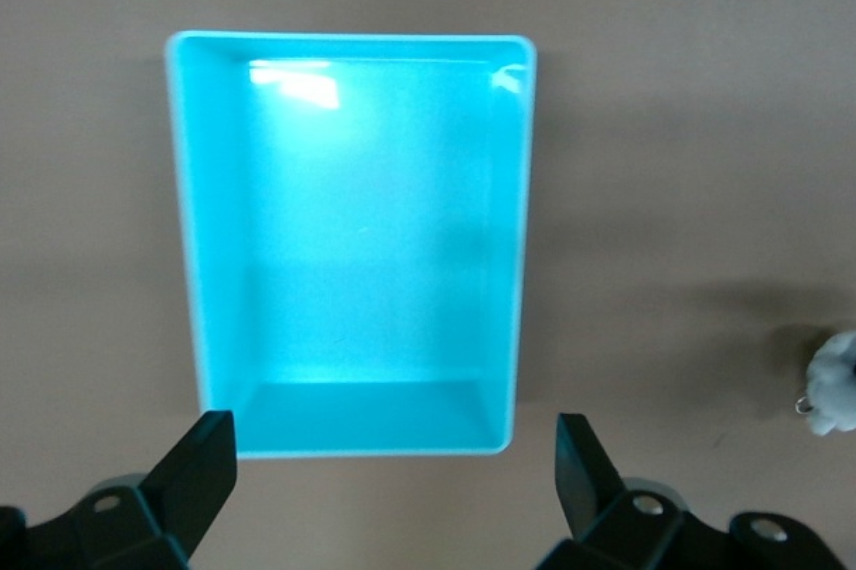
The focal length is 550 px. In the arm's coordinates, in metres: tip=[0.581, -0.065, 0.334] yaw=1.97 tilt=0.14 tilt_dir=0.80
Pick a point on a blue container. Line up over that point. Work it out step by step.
Blue container: pixel (355, 165)
Spot straight below the gripper: (397, 226)
Error right in the picture ≈ -0.035 m
Error up in the picture ≈ 0.056 m
Picture right, in the arm's axes = (cos(yaw), sin(yaw)) = (cos(1.97), sin(1.97)) = (-0.389, 0.921)
Picture up, in the arm's axes = (-sin(yaw), cos(yaw)) = (-0.921, -0.389)
Move = error right × picture right + error up × picture up = -0.035 × (-0.389, 0.921) + 0.056 × (-0.921, -0.389) = (-0.038, -0.054) m
New position = tip + move = (0.581, -0.065) + (-0.038, -0.054) = (0.543, -0.119) m
Distance to move = √((-0.038)² + (-0.054)²) = 0.066 m
Lined up to begin with (within 0.02 m)? 0.066 ≥ 0.02, so no
